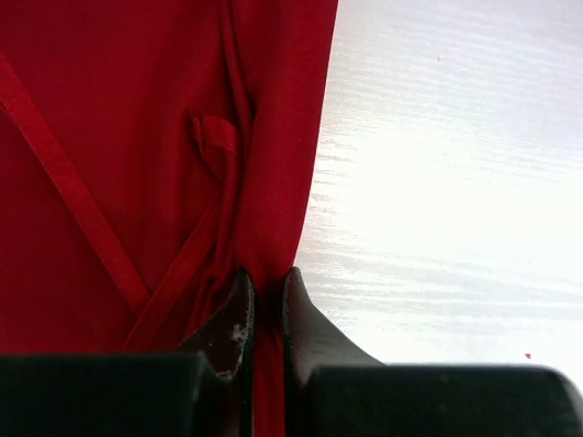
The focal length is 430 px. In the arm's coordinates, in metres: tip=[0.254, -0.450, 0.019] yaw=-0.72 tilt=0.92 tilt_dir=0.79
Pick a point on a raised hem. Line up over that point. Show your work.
Raised hem: pixel (60, 169)
Going straight down, the gripper lands at: (267, 276)
Error right in the image ~ -0.073 m
Error up in the image ~ 0.039 m
Image right, in the arm's axes = (cos(yaw), sin(yaw)) = (cos(-0.72), sin(-0.72)) = (0.752, -0.659)
Image up, in the arm's axes = (-sin(yaw), cos(yaw)) = (0.659, 0.752)
Move = error right * image right + error up * image up = -0.073 * (0.752, -0.659) + 0.039 * (0.659, 0.752) = (-0.029, 0.077) m
Target = tip + move = (0.254, -0.450) + (-0.029, 0.077) = (0.225, -0.373) m
Length of the move = sqrt((-0.029)**2 + 0.077**2) = 0.082 m
Lined up to begin with (within 0.02 m)? 0.082 >= 0.02, so no
